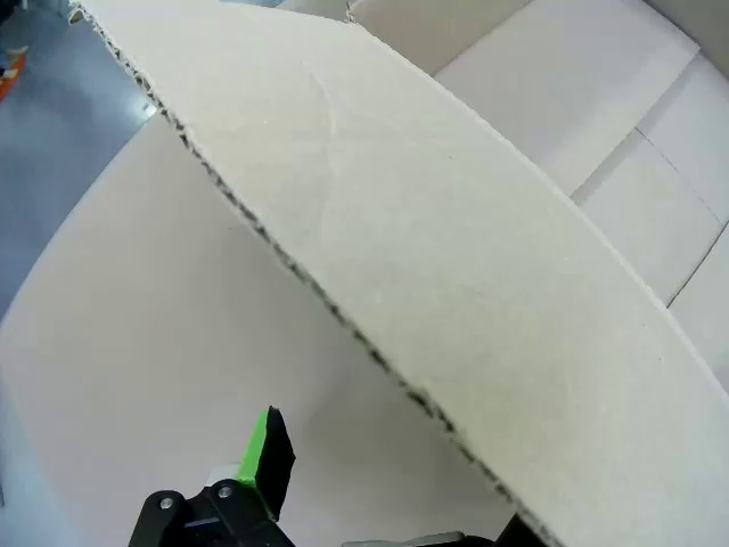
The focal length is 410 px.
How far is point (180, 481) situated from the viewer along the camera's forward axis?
26.1 cm

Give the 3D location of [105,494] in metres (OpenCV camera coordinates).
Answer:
(-0.223, 0.187, 0.275)

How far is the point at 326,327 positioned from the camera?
0.253 meters

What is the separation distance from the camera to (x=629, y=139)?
22.6cm

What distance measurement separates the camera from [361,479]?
0.774 ft

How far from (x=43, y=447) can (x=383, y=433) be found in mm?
343

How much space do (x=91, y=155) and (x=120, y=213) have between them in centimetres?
161.3

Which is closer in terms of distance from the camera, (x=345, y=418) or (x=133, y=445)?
(x=345, y=418)

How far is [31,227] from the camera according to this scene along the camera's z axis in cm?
153.2

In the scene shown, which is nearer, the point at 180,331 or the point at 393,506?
the point at 393,506

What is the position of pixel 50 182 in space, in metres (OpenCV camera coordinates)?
(-1.488, -0.458, 1.538)

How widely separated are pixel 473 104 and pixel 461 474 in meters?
0.236

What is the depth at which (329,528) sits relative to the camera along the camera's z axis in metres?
0.235

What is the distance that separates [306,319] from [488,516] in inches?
6.68

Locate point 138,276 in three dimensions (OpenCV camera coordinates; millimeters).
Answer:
(-173, -2, 288)

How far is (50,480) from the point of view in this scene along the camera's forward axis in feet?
0.958

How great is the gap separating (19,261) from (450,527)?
85.87 inches

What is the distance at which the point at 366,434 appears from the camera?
0.239m

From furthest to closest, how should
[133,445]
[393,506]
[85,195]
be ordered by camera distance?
[85,195]
[133,445]
[393,506]

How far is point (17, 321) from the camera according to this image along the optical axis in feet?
1.051

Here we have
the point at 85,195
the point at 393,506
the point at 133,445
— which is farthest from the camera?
the point at 85,195

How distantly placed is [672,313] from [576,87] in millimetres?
165
